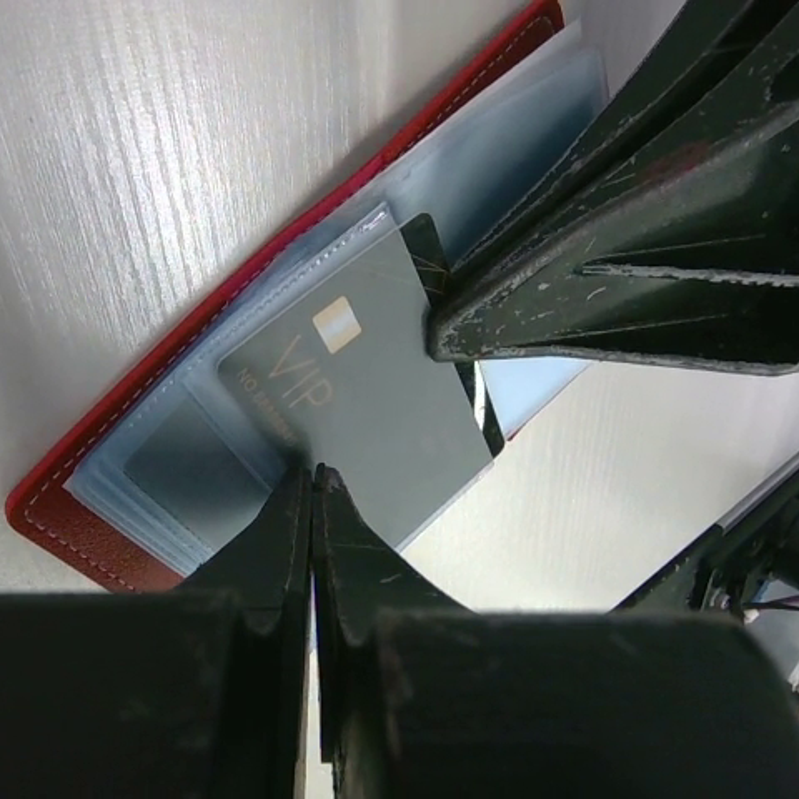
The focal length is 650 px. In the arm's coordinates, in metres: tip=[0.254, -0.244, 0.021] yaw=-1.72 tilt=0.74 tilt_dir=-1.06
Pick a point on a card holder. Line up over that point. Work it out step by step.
Card holder: at (45, 511)
Going straight down, the gripper lands at: (284, 462)
Offset right in the image ≈ -0.055 m
Offset up in the image ≈ 0.010 m, after correcting for the viewing angle (in raw pixels, the point is below the landing spot)
Image right, in the arm's axes = (cos(yaw), sin(yaw)) = (cos(-1.72), sin(-1.72)) = (-0.149, -0.989)
Image up, in the arm's axes = (-sin(yaw), cos(yaw)) = (0.989, -0.149)
Move = offset right * image right + offset up * image up = -0.055 * (-0.149, -0.989) + 0.010 * (0.989, -0.149) = (0.018, 0.053) m
Target = tip + move = (0.254, -0.244) + (0.018, 0.053) = (0.272, -0.191) m
Length of the move = sqrt(0.018^2 + 0.053^2) = 0.056 m
Already lined up (within 0.02 m)? 0.056 >= 0.02, so no
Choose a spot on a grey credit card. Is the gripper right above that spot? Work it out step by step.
Grey credit card: at (338, 382)
Going straight down, the gripper lands at: (284, 462)
Offset right in the image ≈ 0.009 m
Offset up in the image ≈ 0.023 m
Image right, in the arm's axes = (cos(yaw), sin(yaw)) = (cos(-1.72), sin(-1.72)) = (-0.149, -0.989)
Image up, in the arm's axes = (-sin(yaw), cos(yaw)) = (0.989, -0.149)
Move = offset right * image right + offset up * image up = 0.009 * (-0.149, -0.989) + 0.023 * (0.989, -0.149) = (0.021, -0.012) m
Target = tip + move = (0.254, -0.244) + (0.021, -0.012) = (0.275, -0.256) m
Length of the move = sqrt(0.021^2 + (-0.012)^2) = 0.024 m
Lined up (within 0.02 m)? 0.024 >= 0.02, so no
